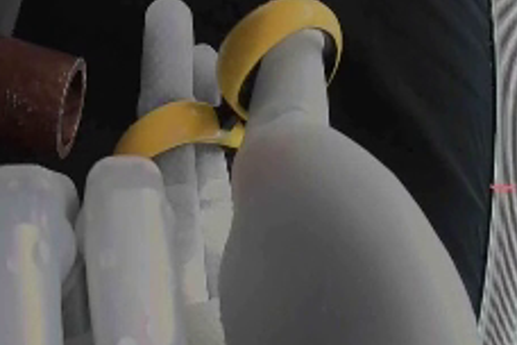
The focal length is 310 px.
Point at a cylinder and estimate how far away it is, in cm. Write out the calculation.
Position in the image: (28, 96)
Opposite edges: (7, 142), (35, 46)
Size in the image = sqrt((35 - 7)^2 + (142 - 46)^2) = 100 px
True size ≈ 7.6 cm
Depth = focal length * true size / size in the image = 310 * 7.6 / 100 = 23.6 cm
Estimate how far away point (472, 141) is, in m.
1.15
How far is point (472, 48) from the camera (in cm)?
117.8
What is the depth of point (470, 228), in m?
1.15
